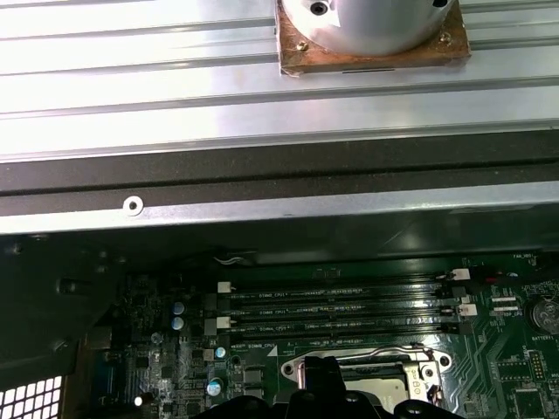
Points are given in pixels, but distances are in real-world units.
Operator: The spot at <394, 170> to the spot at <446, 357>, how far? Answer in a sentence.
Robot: The segment joining the spot at <394, 170> and the spot at <446, 357> has a length of 17.3 centimetres.
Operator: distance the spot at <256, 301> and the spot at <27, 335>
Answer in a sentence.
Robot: Between the spot at <256, 301> and the spot at <27, 335>, the distance is 12.1 centimetres.
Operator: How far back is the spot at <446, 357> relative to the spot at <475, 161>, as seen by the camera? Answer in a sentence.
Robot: Subtracting the depth of the spot at <475, 161> from that of the spot at <446, 357> gives 12.4 centimetres.
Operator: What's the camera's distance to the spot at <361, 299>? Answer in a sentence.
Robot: The spot at <361, 299> appears at a camera distance of 21.8 centimetres.
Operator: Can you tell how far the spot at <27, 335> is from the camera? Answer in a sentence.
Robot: The distance between the camera and the spot at <27, 335> comes out to 13.0 centimetres.
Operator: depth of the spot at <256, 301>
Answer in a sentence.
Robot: The z-distance from the camera to the spot at <256, 301> is 21.9 centimetres.
